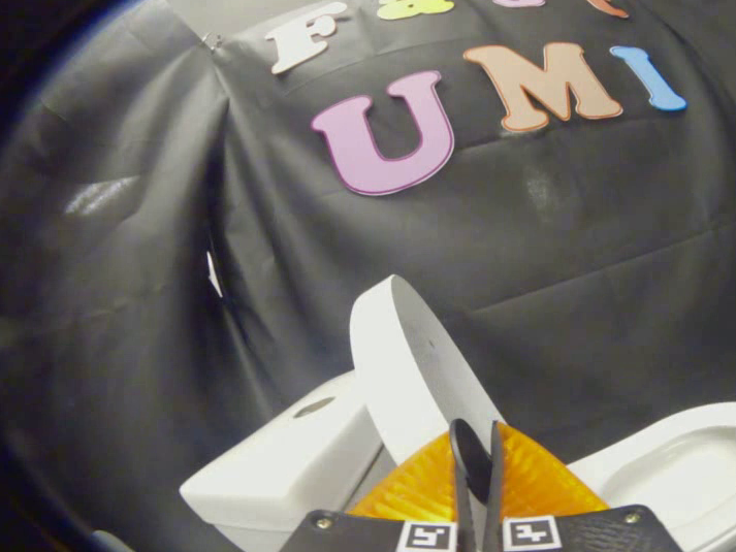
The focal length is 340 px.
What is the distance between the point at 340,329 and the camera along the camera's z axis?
0.702 m

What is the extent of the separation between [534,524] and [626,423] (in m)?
0.805

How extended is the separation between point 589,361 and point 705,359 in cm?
35.9

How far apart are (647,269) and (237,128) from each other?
1.106 m

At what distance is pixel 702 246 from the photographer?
0.506 metres

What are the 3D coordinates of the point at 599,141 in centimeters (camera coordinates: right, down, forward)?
(49.4, -37.8, 58.9)

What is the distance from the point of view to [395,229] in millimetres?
681

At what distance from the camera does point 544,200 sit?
24.18 inches

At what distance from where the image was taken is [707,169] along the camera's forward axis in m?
0.503

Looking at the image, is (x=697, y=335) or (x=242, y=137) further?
(x=242, y=137)

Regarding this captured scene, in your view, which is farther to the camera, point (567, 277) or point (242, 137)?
point (242, 137)

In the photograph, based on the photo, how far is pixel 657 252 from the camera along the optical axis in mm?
544

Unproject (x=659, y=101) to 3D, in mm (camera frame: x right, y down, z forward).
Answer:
(710, -592, 543)

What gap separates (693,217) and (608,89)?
446 millimetres

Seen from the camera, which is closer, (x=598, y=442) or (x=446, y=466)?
(x=446, y=466)

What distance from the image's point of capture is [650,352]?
0.536 m

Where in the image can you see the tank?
(289, 463)

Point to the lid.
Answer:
(409,370)

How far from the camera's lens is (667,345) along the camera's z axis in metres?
0.525
